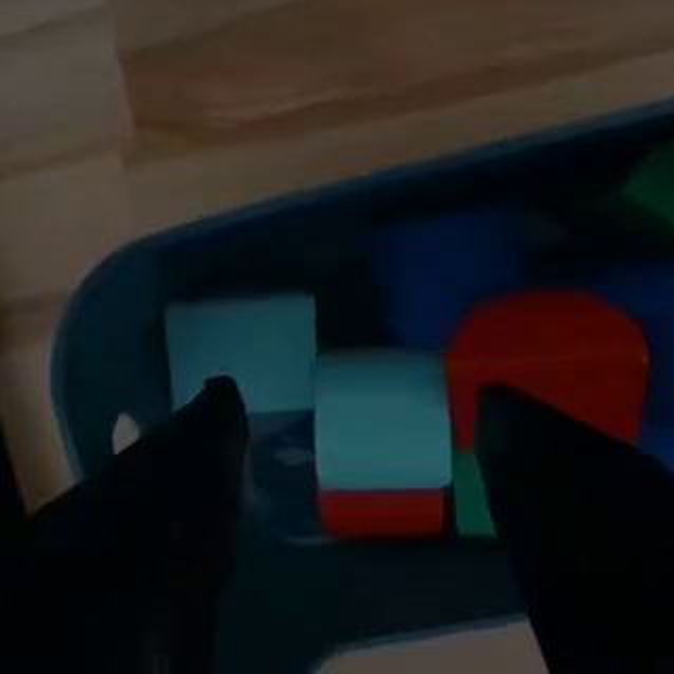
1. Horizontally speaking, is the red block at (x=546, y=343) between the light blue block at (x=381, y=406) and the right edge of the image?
yes
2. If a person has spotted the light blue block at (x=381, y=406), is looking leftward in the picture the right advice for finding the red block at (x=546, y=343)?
no
